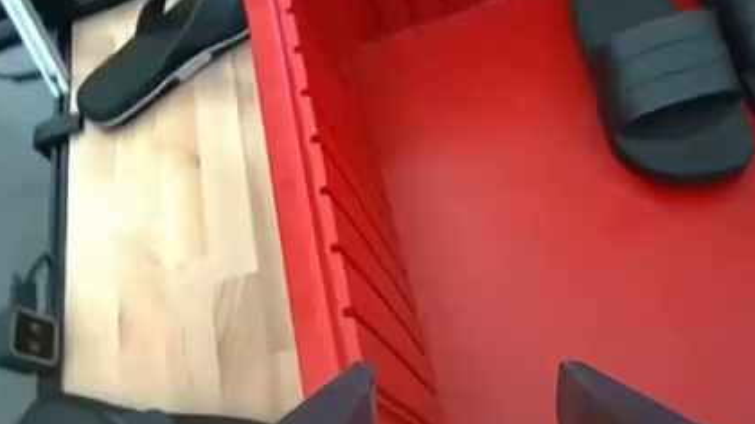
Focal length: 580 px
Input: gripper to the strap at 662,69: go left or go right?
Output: Right.
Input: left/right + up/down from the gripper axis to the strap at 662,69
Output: Right: 16 cm, up: 5 cm.
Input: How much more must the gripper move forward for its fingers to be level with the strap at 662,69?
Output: Approx. 34 cm.
